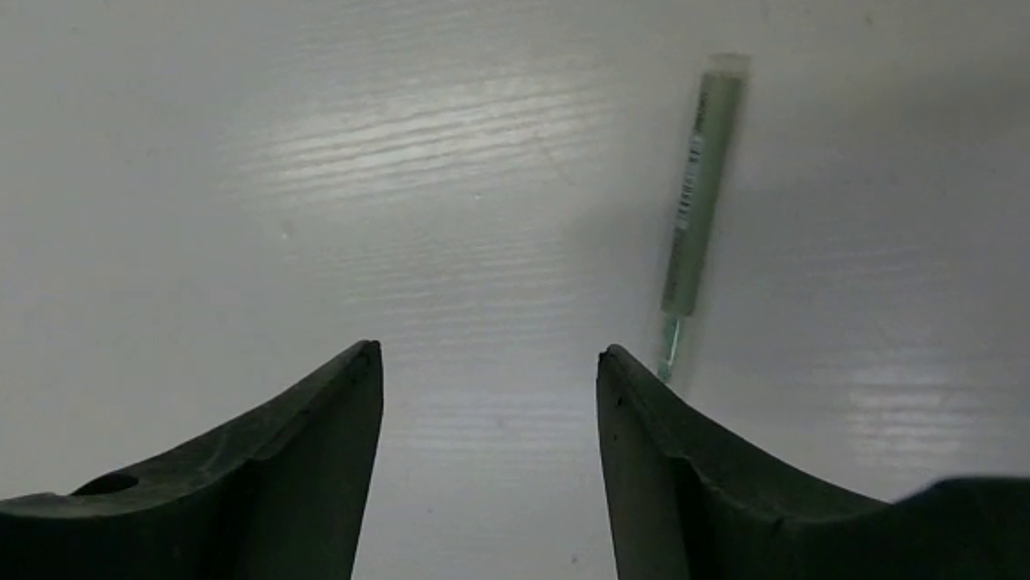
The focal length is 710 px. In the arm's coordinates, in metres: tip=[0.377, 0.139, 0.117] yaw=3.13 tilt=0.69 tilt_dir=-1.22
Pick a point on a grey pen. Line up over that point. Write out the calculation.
Grey pen: pixel (701, 204)
Spot straight below the gripper: (580, 263)
Error right in the picture ≈ 0.039 m
Error up in the picture ≈ 0.022 m
Picture right, in the arm's axes = (cos(yaw), sin(yaw)) = (cos(3.13), sin(3.13)) = (-1.000, 0.012)
Picture up, in the arm's axes = (-sin(yaw), cos(yaw)) = (-0.012, -1.000)
Move = error right * picture right + error up * picture up = 0.039 * (-1.000, 0.012) + 0.022 * (-0.012, -1.000) = (-0.039, -0.022) m
Goal = tip + move = (0.377, 0.139) + (-0.039, -0.022) = (0.338, 0.117) m
Distance to move = sqrt((-0.039)^2 + (-0.022)^2) = 0.045 m
Lined up already (within 0.02 m)? 0.045 >= 0.02, so no
